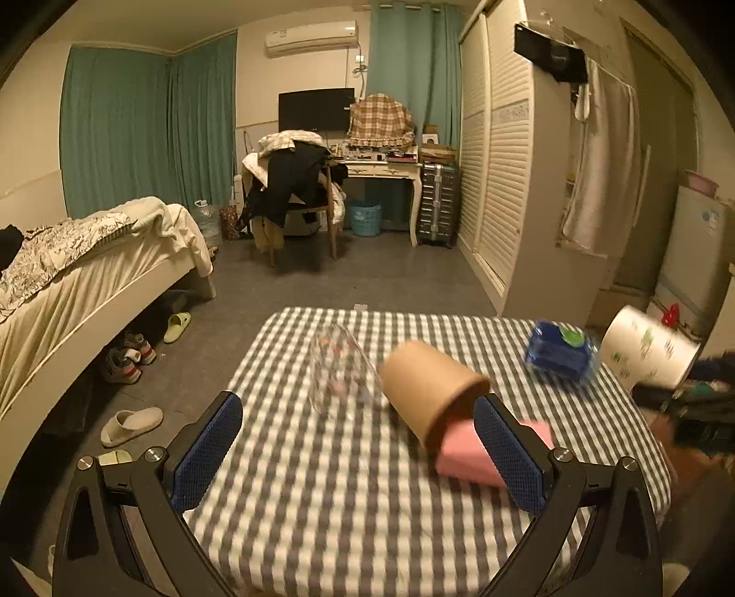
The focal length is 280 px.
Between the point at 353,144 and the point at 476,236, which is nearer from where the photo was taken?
the point at 476,236

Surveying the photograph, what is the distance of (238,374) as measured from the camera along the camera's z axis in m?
0.340

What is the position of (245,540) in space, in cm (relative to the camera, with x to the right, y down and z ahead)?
(-9.2, 18.7, 16.5)

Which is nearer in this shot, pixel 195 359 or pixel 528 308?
pixel 195 359

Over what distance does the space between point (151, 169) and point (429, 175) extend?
2970mm

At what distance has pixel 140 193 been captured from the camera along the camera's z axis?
2194mm

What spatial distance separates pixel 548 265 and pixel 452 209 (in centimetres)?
119.1

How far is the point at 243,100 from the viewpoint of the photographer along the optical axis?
85.60 inches

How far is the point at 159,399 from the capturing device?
886 mm

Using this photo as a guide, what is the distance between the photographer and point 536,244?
1.113 meters

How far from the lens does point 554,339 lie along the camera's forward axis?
0.305m

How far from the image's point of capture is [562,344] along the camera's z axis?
0.298m

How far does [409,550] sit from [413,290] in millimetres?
1569

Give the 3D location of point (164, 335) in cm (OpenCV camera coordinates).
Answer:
(-100.6, 10.9, 123.5)

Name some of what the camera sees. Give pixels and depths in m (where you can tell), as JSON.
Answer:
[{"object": "clear glass", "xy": [340, 372]}, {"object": "brown paper cup", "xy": [432, 391], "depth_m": 0.228}, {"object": "louvred wardrobe", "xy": [496, 160], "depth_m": 1.443}, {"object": "bed", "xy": [92, 275]}, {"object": "desk", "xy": [386, 169], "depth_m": 2.037}]

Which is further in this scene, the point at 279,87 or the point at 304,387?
the point at 279,87

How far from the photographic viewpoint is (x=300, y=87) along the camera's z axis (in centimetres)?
205.3

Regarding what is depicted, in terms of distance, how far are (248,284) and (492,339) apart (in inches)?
63.97
